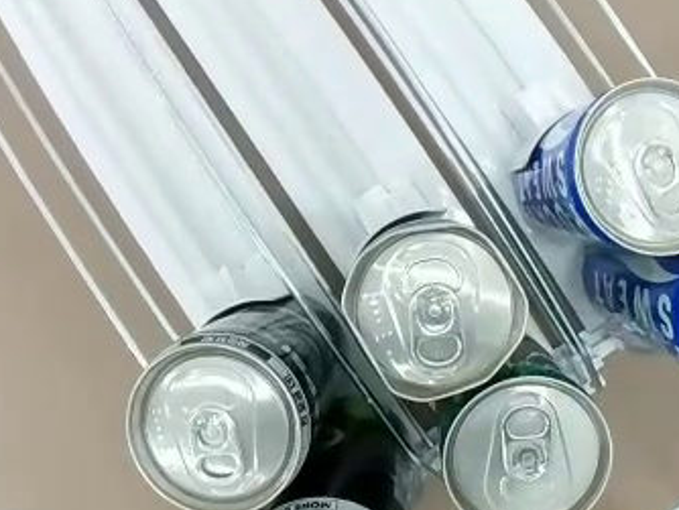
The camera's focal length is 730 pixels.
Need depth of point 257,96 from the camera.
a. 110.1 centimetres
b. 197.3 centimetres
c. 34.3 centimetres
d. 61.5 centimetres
c
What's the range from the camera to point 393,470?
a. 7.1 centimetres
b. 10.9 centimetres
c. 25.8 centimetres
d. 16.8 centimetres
c
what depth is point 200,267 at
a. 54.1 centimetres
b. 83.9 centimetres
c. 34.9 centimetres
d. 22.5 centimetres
c
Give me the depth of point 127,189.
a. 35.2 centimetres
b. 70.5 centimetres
a
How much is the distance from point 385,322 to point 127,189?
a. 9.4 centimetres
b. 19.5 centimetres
b
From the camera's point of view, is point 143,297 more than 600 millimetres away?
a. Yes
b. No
b
